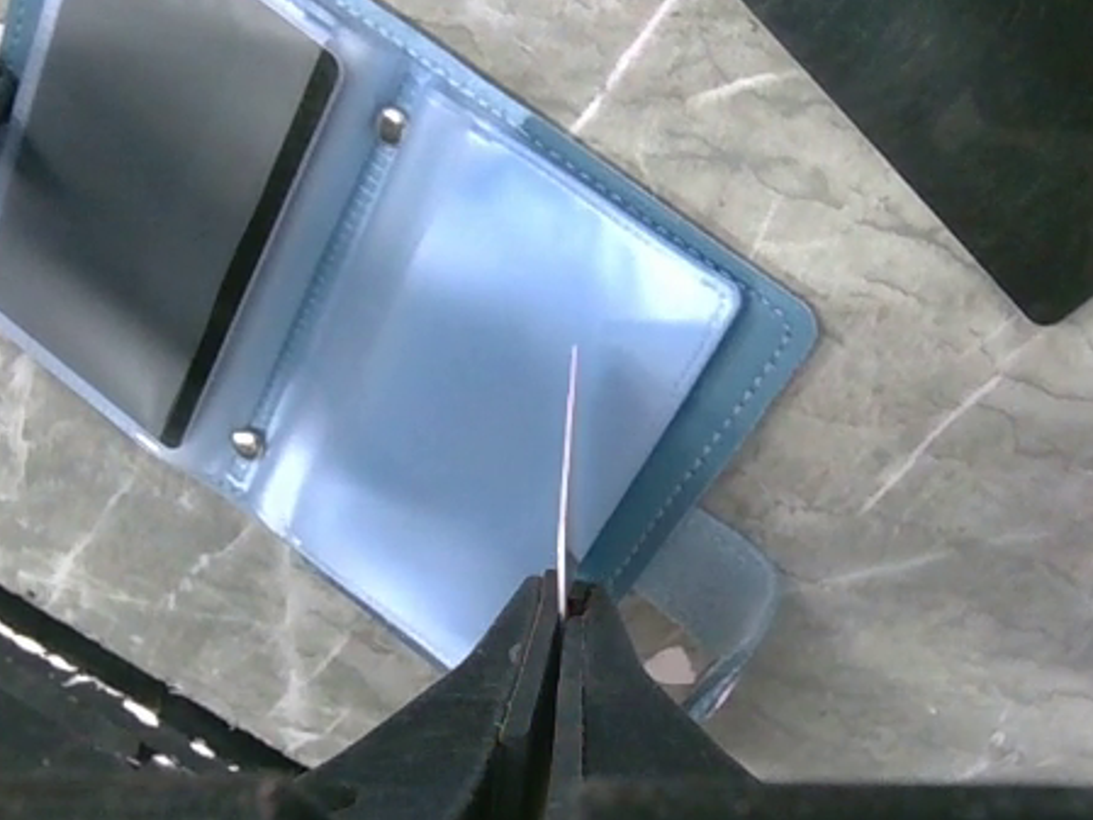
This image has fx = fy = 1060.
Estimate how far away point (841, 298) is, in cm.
16.6
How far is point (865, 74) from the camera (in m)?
0.149
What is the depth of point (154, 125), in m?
0.184
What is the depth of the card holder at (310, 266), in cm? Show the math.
Physical size ≈ 17.5 cm
Edge pixels: (5, 47), (774, 590)
Size in pixels = √((774 - 5)² + (590 - 47)²) = 941 px
Depth = focal length · physical size / size in pixels = 1060 · 17.5 / 941 = 19.7 cm
